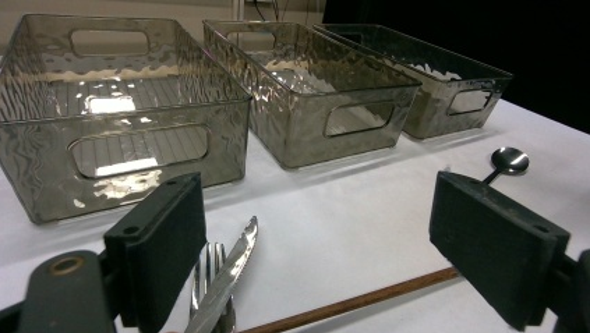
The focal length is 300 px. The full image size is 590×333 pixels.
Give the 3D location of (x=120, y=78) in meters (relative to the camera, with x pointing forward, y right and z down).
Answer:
(0.399, -0.231, -0.117)

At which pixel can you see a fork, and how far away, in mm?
(208,268), 182 mm

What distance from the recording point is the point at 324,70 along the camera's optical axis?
462 mm

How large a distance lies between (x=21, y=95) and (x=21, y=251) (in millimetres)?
132

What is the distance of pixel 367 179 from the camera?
293 millimetres

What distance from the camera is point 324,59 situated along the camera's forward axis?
456 millimetres

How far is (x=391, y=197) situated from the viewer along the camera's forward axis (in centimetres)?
27.5

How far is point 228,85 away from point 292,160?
0.284 feet

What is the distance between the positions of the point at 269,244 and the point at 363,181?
0.392 ft

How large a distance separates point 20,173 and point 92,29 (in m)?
0.264

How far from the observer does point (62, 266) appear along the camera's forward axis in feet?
0.202

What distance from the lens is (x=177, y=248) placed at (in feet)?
0.275

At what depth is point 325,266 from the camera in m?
0.202

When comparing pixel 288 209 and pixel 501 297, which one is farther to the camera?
pixel 288 209

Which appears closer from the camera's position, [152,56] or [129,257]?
[129,257]

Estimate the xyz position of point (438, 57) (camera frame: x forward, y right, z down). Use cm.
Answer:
(47.5, 22.6, -17.1)

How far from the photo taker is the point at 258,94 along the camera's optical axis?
296mm

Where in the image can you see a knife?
(232, 268)

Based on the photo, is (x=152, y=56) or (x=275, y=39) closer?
(x=152, y=56)

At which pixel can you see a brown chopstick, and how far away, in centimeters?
(361, 301), 17.6 centimeters
